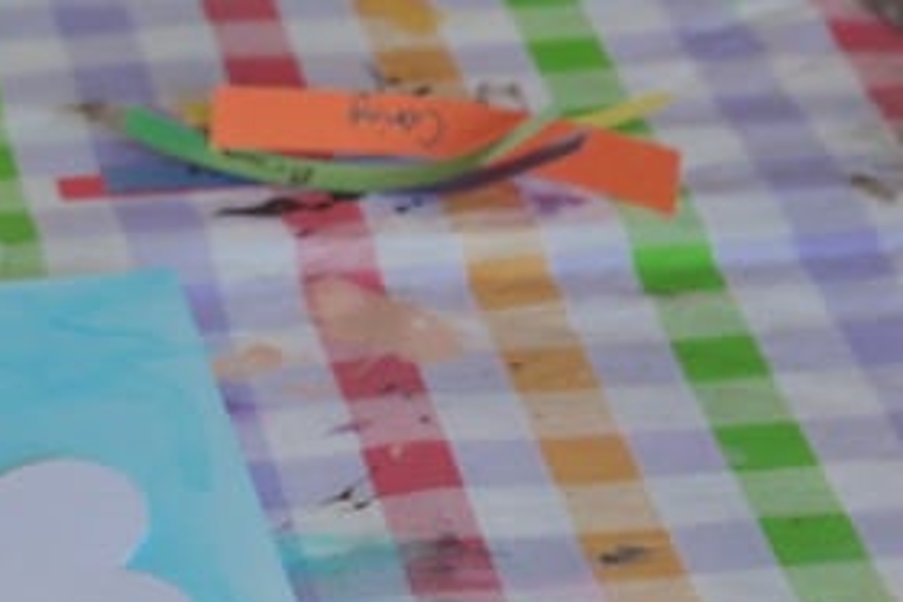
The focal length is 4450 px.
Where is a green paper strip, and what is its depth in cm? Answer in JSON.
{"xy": [325, 169], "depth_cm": 105.6}
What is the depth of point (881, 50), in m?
1.11
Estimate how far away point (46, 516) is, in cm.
92.4
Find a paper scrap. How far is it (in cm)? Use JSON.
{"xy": [435, 137], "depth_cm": 107.5}
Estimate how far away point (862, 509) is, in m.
0.95
